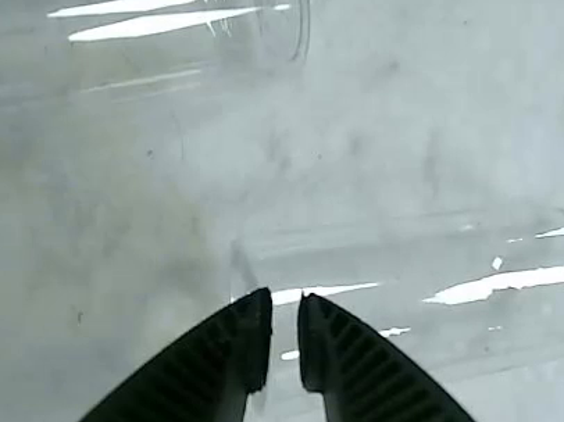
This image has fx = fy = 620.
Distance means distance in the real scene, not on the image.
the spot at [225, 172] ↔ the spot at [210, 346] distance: 8.4 cm
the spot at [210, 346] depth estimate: 12.0 cm
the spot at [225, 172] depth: 19.4 cm
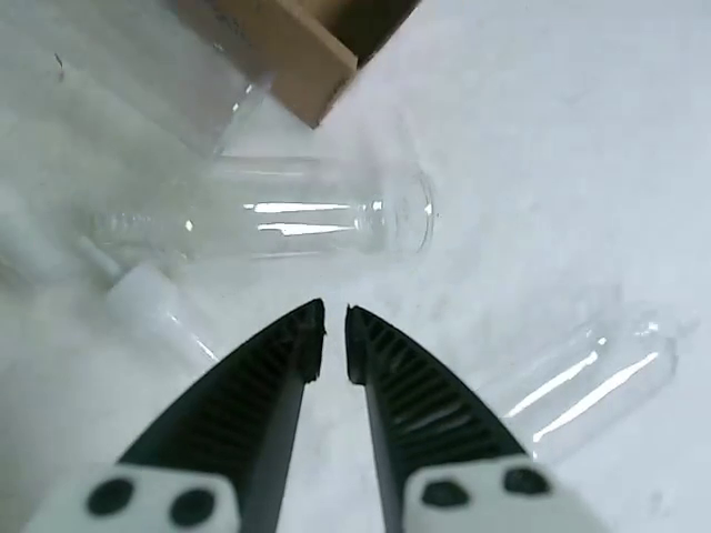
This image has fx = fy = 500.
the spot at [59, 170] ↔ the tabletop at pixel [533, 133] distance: 22.6 cm
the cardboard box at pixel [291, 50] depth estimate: 17.7 cm
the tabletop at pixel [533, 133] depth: 27.3 cm
